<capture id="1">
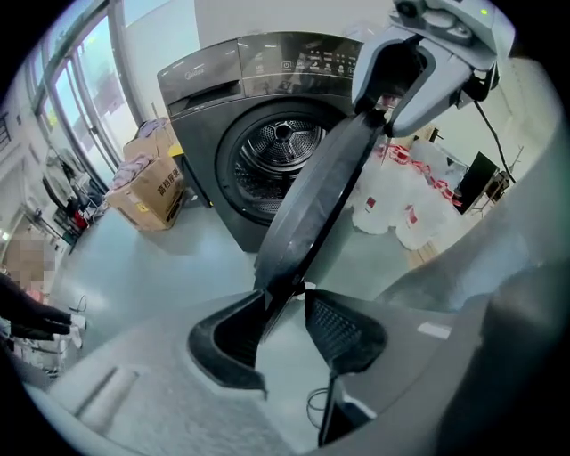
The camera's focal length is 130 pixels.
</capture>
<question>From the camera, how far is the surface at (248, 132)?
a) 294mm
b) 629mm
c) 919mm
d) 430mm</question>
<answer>a</answer>
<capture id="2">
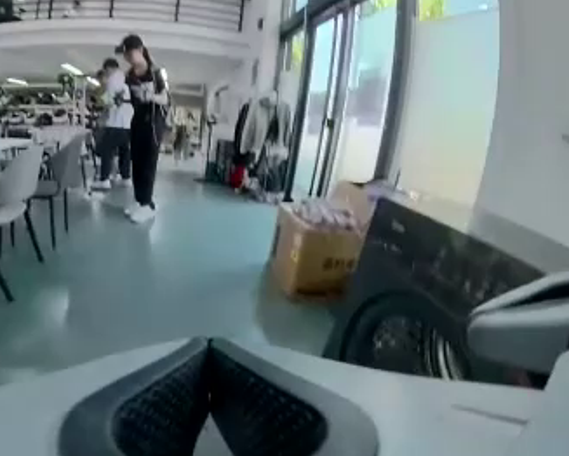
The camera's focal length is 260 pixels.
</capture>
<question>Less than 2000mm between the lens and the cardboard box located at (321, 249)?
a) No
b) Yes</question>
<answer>b</answer>
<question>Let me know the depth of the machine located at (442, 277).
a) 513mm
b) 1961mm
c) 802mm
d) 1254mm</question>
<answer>a</answer>
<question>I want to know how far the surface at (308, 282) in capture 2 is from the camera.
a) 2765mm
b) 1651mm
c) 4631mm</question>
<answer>b</answer>
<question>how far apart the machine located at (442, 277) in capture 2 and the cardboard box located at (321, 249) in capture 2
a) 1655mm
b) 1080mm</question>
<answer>b</answer>
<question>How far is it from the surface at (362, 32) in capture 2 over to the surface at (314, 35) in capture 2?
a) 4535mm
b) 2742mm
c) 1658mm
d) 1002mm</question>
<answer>d</answer>
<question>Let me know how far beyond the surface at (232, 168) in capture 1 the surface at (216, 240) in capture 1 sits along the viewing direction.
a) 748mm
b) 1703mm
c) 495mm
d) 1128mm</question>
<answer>c</answer>
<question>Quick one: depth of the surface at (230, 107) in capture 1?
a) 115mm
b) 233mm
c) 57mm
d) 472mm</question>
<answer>b</answer>
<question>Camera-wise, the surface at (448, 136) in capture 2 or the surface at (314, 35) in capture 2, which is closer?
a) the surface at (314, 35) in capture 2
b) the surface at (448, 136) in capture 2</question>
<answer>b</answer>
